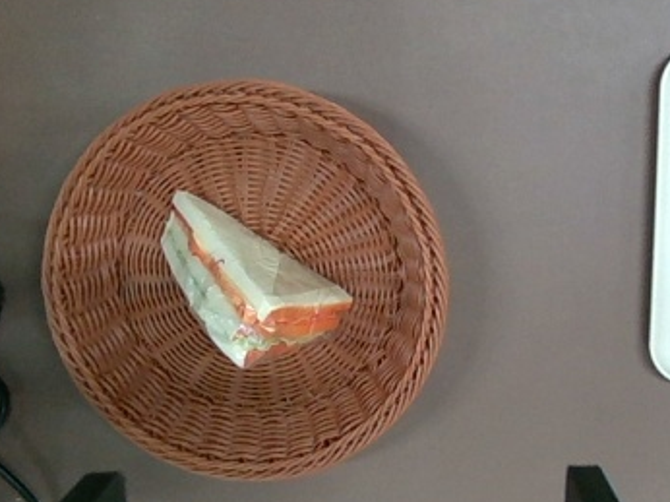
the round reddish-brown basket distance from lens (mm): 568
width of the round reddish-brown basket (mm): 291
